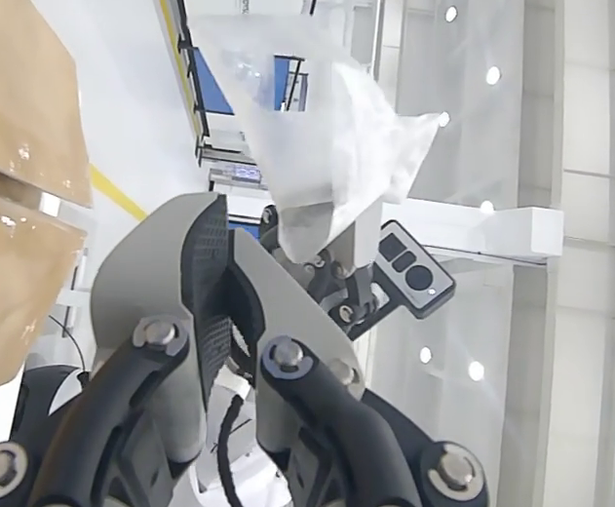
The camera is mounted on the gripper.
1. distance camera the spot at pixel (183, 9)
337.1 centimeters.
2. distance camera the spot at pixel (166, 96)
379.1 centimeters.
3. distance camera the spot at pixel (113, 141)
266.2 centimeters.
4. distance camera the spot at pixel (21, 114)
21.7 centimeters.
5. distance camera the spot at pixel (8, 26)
20.9 centimeters.
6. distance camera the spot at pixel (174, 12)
344.0 centimeters.
